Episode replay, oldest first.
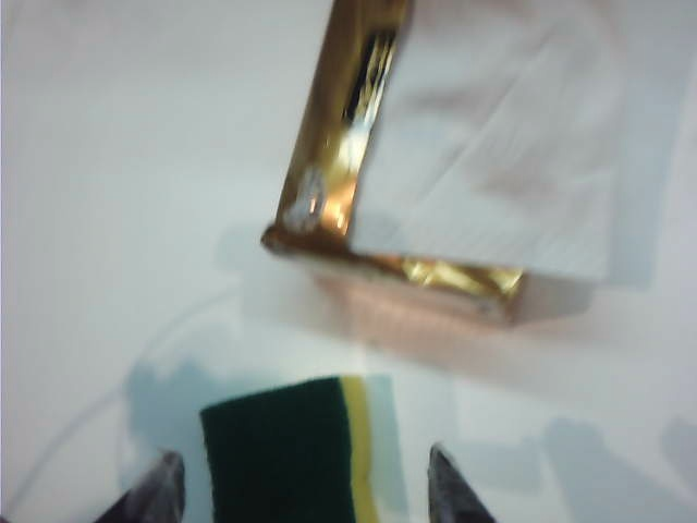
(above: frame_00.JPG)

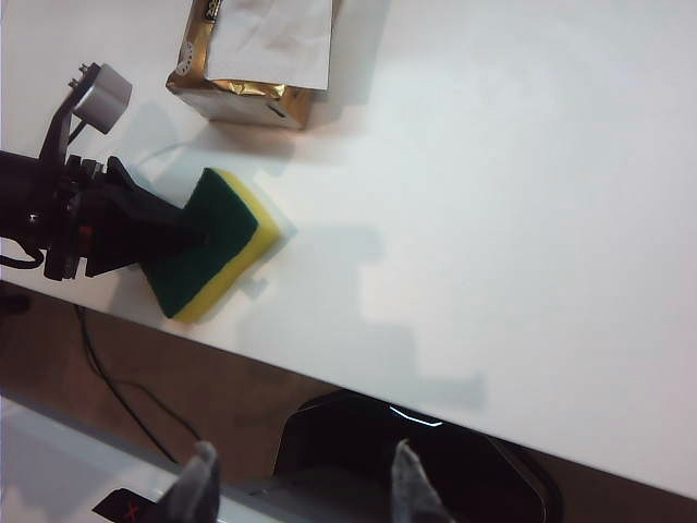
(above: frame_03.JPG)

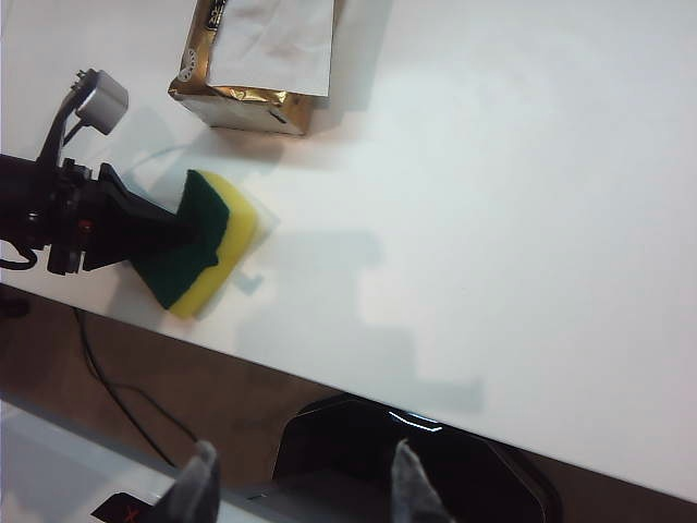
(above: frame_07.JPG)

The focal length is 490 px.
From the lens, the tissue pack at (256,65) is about 35 centimetres away.
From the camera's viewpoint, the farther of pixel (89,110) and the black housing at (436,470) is the black housing at (436,470).
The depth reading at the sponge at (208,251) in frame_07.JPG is 37 centimetres.
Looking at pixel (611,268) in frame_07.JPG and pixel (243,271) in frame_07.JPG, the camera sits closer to pixel (611,268) in frame_07.JPG.
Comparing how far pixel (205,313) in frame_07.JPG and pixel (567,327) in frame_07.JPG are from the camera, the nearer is pixel (567,327) in frame_07.JPG.
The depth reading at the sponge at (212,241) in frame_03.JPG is 37 centimetres.
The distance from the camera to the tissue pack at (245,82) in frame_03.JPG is 34 centimetres.
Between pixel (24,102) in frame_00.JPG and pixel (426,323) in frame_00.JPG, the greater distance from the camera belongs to pixel (24,102) in frame_00.JPG.
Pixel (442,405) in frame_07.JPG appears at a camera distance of 31 centimetres.
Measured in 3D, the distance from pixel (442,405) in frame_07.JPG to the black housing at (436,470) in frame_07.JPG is 71 centimetres.
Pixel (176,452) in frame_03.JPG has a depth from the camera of 142 centimetres.
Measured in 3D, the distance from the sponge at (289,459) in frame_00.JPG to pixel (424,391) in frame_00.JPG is 6 centimetres.
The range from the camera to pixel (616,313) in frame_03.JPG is 28 centimetres.
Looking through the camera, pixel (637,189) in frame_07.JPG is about 29 centimetres away.
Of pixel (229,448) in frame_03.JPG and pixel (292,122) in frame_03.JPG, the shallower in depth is pixel (292,122) in frame_03.JPG.
